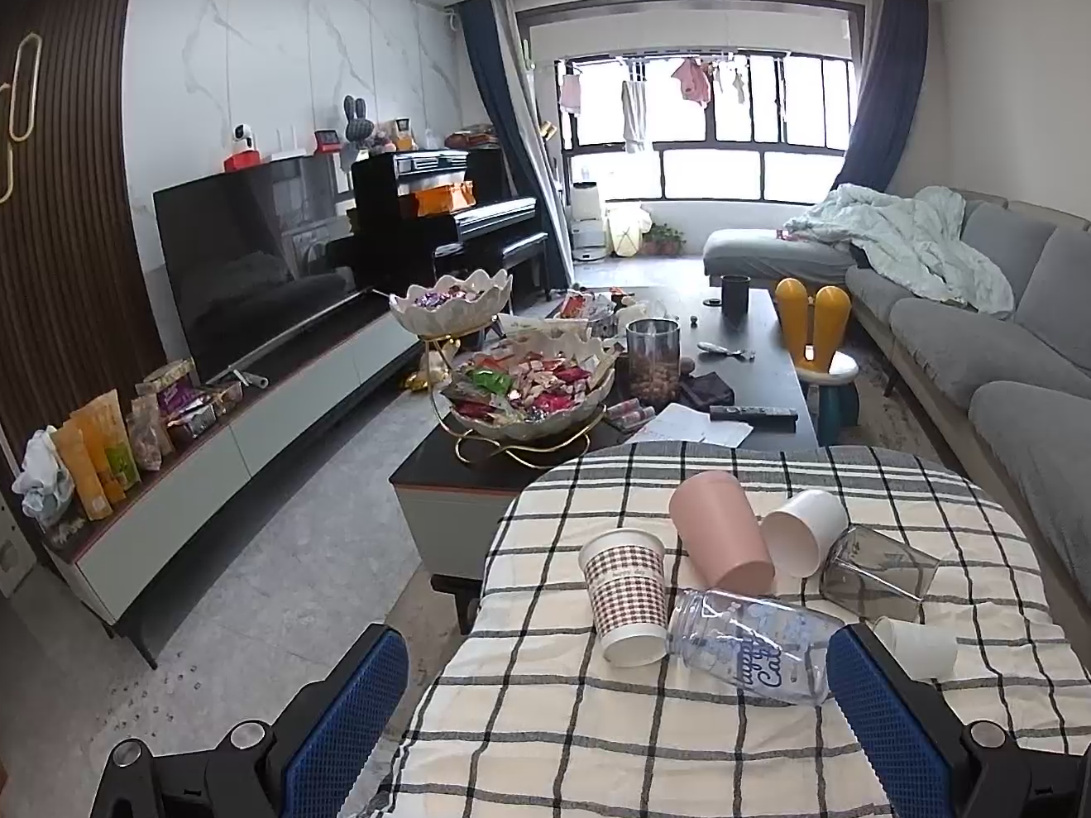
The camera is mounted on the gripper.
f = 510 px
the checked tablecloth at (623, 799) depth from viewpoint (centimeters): 28.8
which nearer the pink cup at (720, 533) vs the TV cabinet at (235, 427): pink cup
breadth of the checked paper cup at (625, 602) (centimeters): 6.0
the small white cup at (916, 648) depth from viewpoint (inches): 12.4
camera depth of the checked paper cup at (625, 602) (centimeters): 36.5
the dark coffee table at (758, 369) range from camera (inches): 41.7
